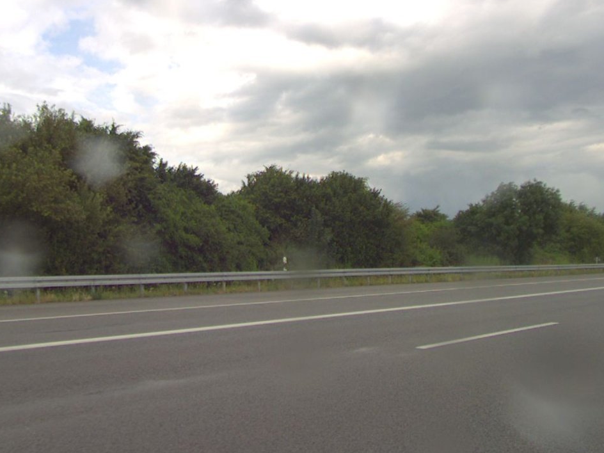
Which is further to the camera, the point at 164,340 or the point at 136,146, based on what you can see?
the point at 136,146

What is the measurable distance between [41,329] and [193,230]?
26.1 metres

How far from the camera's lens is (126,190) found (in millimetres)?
34725

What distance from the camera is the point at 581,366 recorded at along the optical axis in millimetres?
9064

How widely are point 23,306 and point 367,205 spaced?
33726mm

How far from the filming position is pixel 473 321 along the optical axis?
47.4ft

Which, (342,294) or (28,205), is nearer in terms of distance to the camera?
(342,294)

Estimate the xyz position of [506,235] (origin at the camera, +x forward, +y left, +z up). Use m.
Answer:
(69.15, -19.88, -1.00)

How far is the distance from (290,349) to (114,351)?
2.64m

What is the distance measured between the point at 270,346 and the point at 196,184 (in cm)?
3055

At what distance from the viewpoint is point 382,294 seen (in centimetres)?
2265

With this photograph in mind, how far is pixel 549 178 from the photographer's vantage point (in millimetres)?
71604

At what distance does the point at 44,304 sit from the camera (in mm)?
16348

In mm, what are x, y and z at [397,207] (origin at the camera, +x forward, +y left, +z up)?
(49208, -6685, 1291)

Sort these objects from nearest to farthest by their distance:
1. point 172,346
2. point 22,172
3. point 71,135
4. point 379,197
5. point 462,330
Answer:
point 172,346 < point 462,330 < point 22,172 < point 71,135 < point 379,197

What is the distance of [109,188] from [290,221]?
17.9 meters

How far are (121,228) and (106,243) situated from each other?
1073 millimetres

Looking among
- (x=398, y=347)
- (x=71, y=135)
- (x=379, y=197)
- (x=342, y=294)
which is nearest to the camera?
(x=398, y=347)

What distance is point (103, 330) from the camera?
36.1ft

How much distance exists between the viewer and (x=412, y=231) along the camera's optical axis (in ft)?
179

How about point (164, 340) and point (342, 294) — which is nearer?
point (164, 340)

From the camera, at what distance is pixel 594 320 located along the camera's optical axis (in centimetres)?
1518

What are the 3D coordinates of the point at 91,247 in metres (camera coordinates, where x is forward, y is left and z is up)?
(29.00, 9.97, -0.94)
